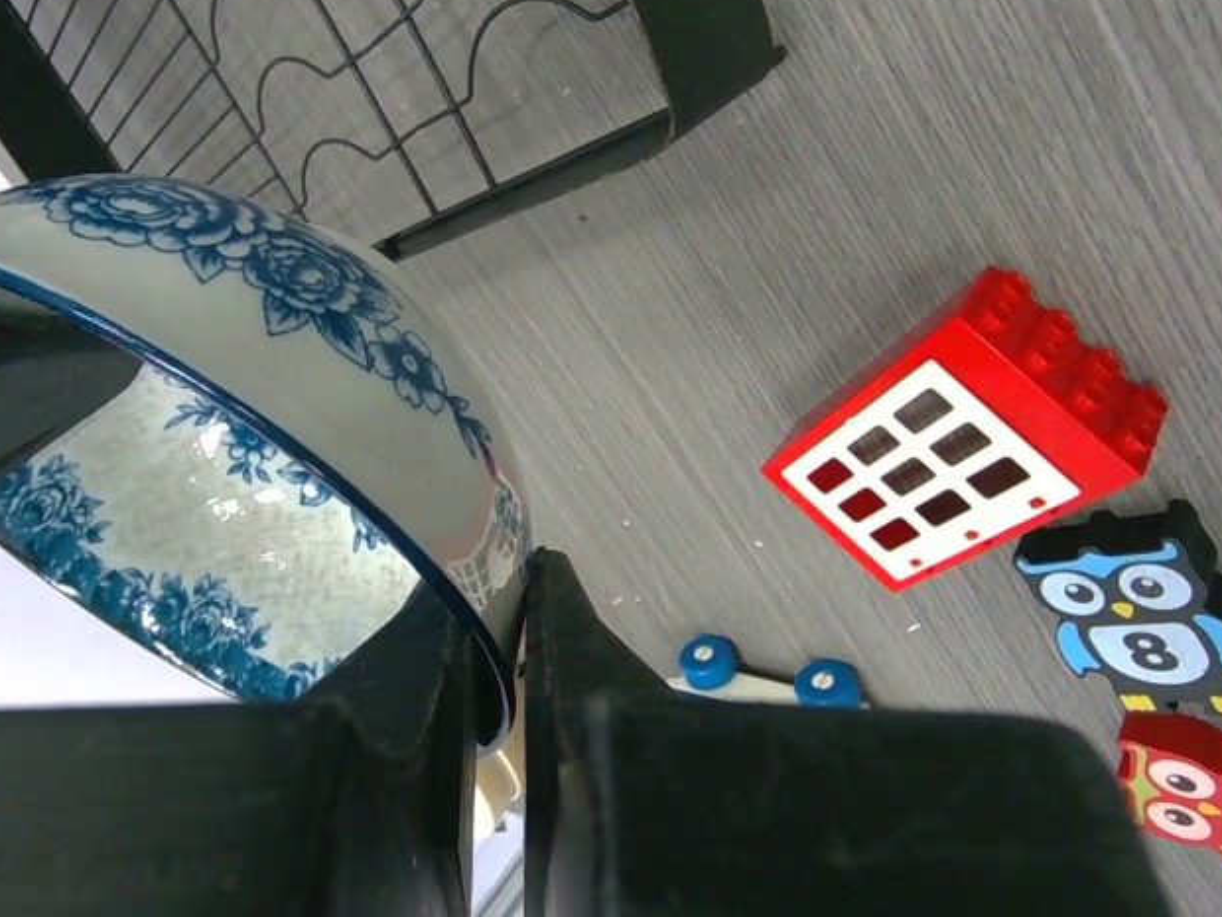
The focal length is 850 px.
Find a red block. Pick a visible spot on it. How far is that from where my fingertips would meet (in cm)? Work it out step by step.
Where the fingertips would meet: pixel (496, 552), depth ≈ 14.9 cm
Red block: pixel (988, 428), depth ≈ 23.8 cm
Ahead = object depth - fingertip depth = 23.8 - 14.9 = 8.9 cm
Right of the fingertips ≈ 13.7 cm
Down from the fingertips ≈ -2.4 cm
Total distance = √(ahead² + right² + down²) = √(8.9² + 13.7² + (-2.4)²) = 16.5 cm
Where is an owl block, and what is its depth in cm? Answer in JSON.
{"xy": [1169, 626], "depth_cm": 25.4}
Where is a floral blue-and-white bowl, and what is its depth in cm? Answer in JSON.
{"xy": [316, 359], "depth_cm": 10.2}
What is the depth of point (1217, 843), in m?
0.290
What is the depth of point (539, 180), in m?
0.292
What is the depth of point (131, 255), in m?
0.101
